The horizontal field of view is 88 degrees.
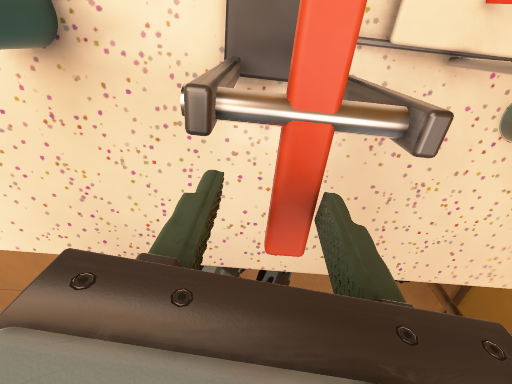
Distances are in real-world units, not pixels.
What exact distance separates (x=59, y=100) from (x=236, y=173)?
0.239m

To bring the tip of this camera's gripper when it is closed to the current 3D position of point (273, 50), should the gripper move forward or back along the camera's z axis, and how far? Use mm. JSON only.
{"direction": "forward", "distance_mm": 141}

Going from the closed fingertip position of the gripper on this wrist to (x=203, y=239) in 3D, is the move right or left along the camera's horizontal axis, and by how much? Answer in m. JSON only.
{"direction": "left", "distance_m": 0.028}

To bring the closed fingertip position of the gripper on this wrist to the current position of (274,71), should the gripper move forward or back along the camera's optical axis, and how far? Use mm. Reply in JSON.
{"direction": "forward", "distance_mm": 152}

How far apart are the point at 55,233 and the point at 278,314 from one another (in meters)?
0.505

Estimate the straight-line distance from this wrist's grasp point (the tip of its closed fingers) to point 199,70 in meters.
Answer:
0.231

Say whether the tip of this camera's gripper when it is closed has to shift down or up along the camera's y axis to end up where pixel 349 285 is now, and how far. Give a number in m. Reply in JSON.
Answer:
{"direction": "down", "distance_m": 0.031}

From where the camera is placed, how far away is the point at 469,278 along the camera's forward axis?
1.583ft

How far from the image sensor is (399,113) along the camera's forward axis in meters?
0.127

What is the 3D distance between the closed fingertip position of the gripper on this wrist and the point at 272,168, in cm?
22.8

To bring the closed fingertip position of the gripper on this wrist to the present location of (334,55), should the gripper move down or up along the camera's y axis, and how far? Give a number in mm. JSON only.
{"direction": "up", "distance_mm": 61}

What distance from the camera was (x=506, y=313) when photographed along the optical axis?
4.891ft

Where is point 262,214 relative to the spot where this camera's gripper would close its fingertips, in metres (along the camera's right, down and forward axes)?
(0.001, 0.032, 0.263)

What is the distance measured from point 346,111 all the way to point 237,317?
0.346 feet

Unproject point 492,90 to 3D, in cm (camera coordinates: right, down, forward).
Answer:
(28.7, -12.3, 32.5)

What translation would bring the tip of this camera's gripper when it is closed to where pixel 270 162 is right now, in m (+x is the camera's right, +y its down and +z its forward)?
(0.012, -0.044, 0.220)

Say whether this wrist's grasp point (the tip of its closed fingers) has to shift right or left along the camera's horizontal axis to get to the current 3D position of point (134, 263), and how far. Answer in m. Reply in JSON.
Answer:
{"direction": "left", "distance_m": 0.037}

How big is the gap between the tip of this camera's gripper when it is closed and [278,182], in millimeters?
12

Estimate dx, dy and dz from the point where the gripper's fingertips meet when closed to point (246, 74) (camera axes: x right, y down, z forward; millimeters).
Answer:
(-20, -137, 154)

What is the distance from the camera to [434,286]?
4.633ft
